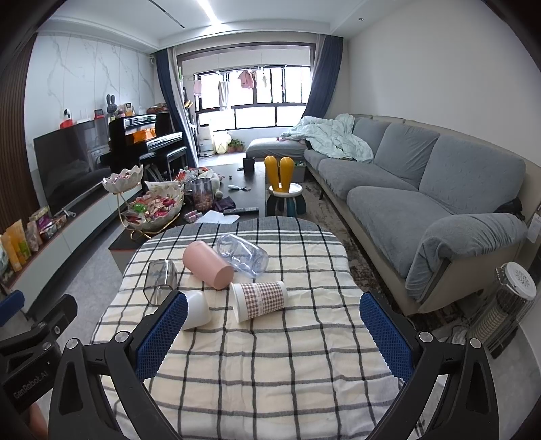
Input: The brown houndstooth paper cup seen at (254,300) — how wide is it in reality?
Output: 56 millimeters
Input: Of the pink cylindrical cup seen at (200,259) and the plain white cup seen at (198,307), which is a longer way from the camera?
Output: The pink cylindrical cup
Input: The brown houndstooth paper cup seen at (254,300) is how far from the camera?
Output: 330 millimeters
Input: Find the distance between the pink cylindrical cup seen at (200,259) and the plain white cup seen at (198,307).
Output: 124 millimeters
